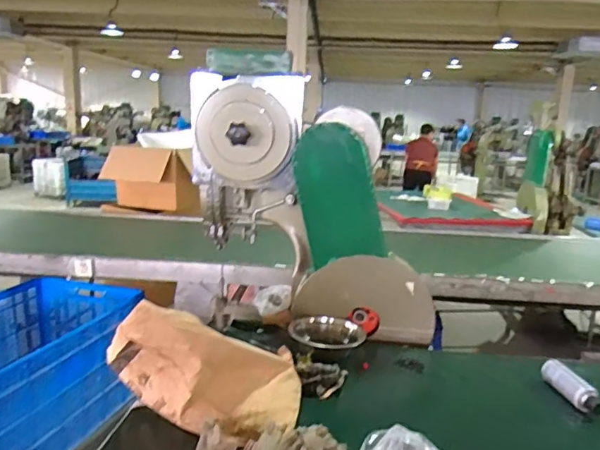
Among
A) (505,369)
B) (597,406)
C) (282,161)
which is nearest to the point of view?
(597,406)

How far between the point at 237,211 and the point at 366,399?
77.9cm

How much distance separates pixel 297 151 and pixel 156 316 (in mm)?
653

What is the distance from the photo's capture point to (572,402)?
1231mm

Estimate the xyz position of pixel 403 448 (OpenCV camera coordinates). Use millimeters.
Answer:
(143, 308, 713)

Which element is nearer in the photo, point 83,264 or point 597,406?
point 597,406

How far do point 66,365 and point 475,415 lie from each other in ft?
5.656

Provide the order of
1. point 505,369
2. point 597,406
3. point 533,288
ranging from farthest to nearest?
1. point 533,288
2. point 505,369
3. point 597,406

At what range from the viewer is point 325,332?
1.489m

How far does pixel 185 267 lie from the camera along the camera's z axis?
8.800 feet

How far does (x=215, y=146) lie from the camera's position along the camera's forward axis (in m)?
1.545

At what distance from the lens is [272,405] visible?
1067 millimetres

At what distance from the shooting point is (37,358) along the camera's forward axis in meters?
2.035

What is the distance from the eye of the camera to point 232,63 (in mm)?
1560

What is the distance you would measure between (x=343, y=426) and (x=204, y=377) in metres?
0.329

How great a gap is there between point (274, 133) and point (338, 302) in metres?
0.547

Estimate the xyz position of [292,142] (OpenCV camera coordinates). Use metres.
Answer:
(-0.021, -0.247, 1.541)

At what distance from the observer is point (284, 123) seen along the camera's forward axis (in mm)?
1512

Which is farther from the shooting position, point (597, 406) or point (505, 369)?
point (505, 369)

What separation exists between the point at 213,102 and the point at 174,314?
2.451ft

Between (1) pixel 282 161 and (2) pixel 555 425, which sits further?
(1) pixel 282 161

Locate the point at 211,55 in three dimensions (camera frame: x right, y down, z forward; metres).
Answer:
(-0.266, -0.509, 1.552)

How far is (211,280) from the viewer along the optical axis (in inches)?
106.29
